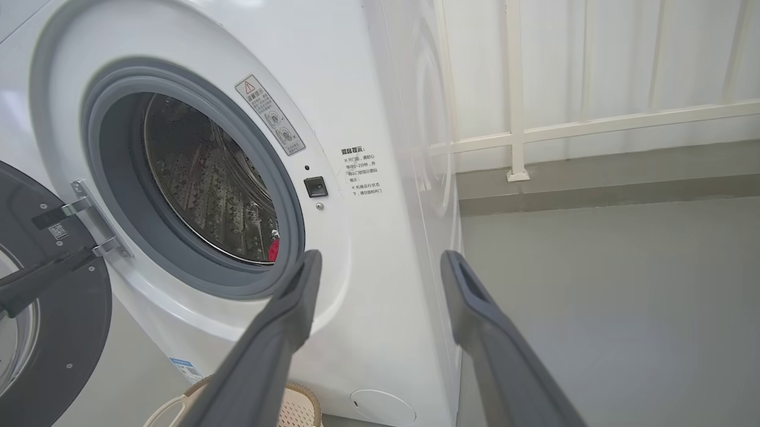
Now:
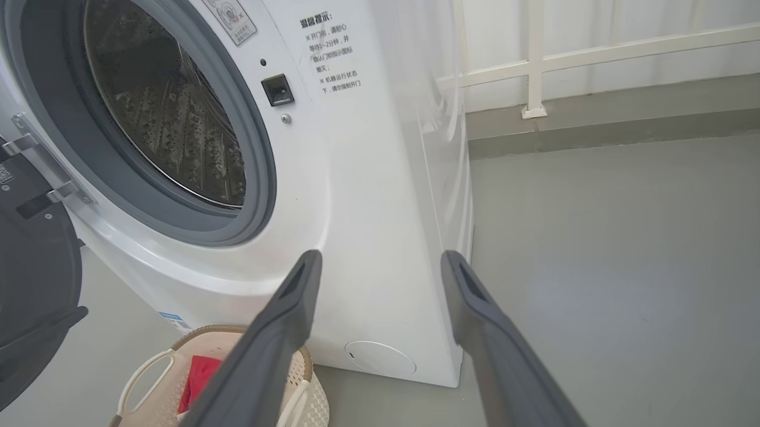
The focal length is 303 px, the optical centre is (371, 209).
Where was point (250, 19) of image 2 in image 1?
[301, 139]
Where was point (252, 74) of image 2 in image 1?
[297, 174]
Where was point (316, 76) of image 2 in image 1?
[349, 184]
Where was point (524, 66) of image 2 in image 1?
[508, 137]
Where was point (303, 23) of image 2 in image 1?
[343, 151]
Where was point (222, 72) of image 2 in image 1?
[273, 170]
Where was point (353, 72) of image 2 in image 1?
[377, 184]
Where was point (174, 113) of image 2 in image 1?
[203, 175]
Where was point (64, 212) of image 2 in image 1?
[103, 265]
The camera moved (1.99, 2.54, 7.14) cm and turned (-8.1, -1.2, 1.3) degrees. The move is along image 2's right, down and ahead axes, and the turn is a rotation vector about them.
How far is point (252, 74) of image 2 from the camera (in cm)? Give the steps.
Same point in image 1: (297, 174)
Lens distortion: small
Without the rotation = (297, 174) rotated by (8.1, 1.2, -1.3) degrees = (301, 132)
Parallax in y = 132 − 74 = 58 px
Pixels from centre = 132 − 209 = -77 px
Depth = (focal length × move down − pixels from centre × move ahead) ÷ parallax = (303 × 2.54 − (-77) × 7.14) ÷ 58 = (769.62 − (-549.78)) ÷ 58 = 1319.4 ÷ 58 = 22.7 cm
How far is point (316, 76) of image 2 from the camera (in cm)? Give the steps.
Same point in image 1: (349, 184)
Lens distortion: small
Without the rotation = (349, 184) rotated by (8.1, 1.2, -1.3) degrees = (354, 141)
Parallax in y = 141 − 76 = 65 px
Pixels from centre = 141 − 209 = -68 px
Depth = (focal length × move down − pixels from centre × move ahead) ÷ parallax = (303 × 2.54 − (-68) × 7.14) ÷ 65 = (769.62 − (-485.52)) ÷ 65 = 1255.14 ÷ 65 = 19.3 cm
